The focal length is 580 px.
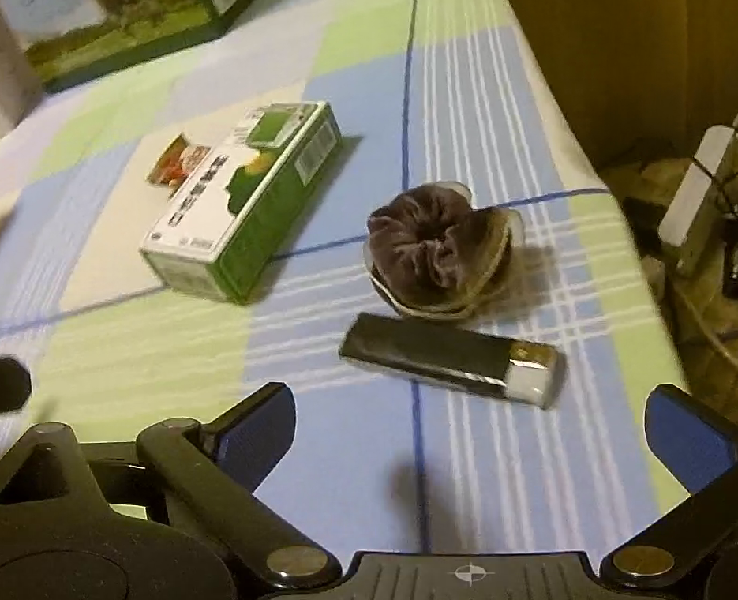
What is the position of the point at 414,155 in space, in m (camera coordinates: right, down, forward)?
(0.023, -0.075, 0.303)

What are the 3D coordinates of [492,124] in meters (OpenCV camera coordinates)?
(0.064, -0.093, 0.299)

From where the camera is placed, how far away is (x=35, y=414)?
0.925 feet

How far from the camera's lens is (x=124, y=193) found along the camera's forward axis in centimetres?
39.0

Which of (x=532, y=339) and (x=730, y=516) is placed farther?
(x=532, y=339)

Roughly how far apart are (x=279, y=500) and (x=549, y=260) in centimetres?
14.1

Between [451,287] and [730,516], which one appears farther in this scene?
[451,287]

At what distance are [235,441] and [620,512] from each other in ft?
0.394

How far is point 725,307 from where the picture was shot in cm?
52.7

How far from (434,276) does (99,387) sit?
0.182m

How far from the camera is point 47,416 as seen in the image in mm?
277

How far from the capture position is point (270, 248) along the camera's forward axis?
0.286m

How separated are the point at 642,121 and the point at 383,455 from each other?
0.711m

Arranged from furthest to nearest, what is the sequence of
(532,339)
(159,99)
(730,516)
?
(159,99), (532,339), (730,516)

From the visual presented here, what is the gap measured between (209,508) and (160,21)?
56.6cm

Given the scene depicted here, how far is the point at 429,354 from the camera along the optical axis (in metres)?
0.213

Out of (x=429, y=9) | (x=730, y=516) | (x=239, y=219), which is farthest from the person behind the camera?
(x=429, y=9)

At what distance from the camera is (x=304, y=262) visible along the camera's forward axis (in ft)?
0.919

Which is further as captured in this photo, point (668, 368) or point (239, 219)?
point (239, 219)

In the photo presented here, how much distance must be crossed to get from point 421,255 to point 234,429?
0.124 metres

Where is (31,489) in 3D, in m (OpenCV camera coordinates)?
(-0.053, 0.030, 0.078)

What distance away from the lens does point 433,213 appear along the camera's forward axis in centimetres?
23.1

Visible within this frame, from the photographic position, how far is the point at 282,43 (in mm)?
461
